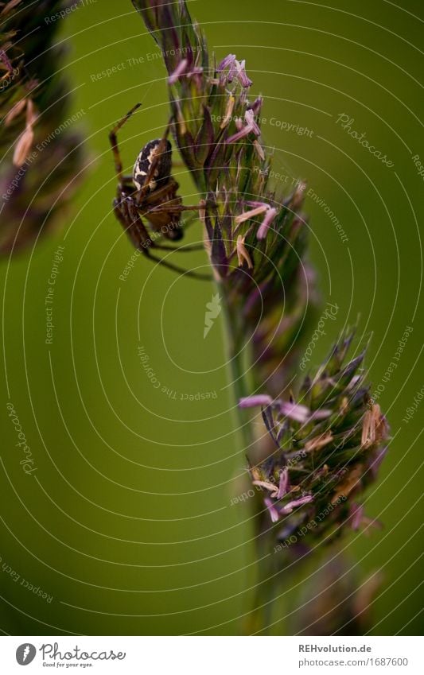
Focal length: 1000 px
How long is the spider in actual size?
1: 0.1 in 2: 0.7 in 3: 0.2 in 4: 0.3 in
2
depth of the spider
1: 2.9 in 2: 4.4 in
2
